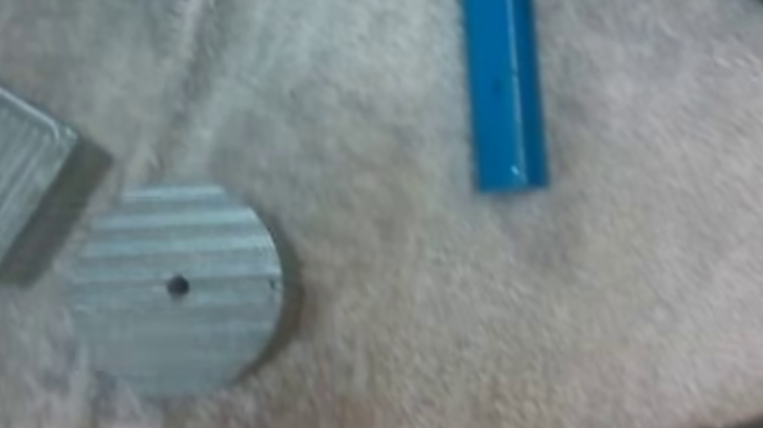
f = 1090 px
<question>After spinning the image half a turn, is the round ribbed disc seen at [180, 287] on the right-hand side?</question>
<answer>yes</answer>
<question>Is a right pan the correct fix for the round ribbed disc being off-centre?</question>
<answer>no</answer>
